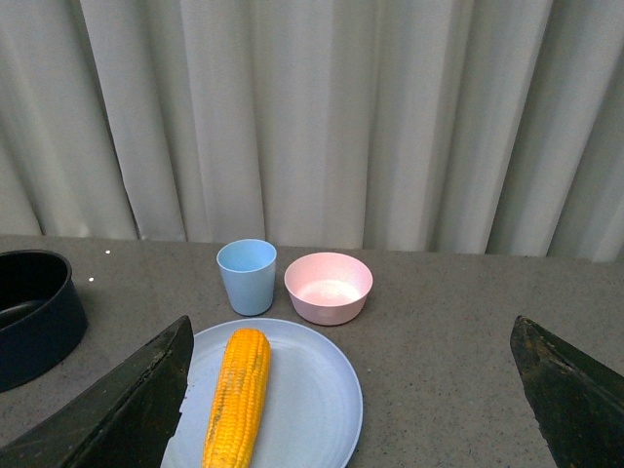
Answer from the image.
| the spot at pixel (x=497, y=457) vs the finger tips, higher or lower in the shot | lower |
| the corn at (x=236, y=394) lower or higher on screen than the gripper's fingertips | lower |
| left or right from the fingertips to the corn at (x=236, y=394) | left |
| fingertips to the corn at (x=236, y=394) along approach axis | 16.6 cm |
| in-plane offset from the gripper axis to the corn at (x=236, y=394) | left: 8.0 cm / down: 24.0 cm |
